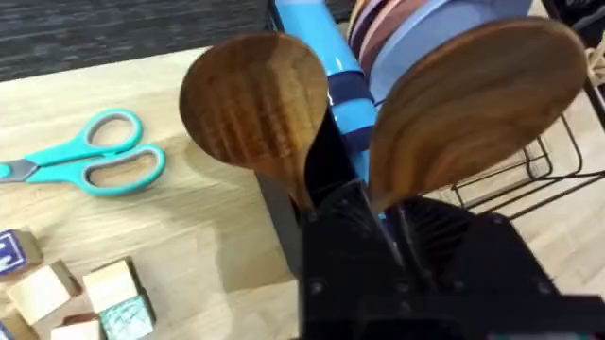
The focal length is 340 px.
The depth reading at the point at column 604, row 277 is 0.499 meters.
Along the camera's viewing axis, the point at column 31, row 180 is 0.282 meters out.
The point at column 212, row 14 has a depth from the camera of 1.447 meters.
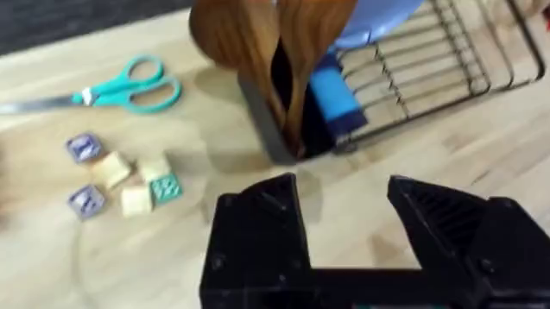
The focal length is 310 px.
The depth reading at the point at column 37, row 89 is 0.382 meters.
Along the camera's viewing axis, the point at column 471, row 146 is 0.537 meters out.
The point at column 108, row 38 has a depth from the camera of 0.418 meters.
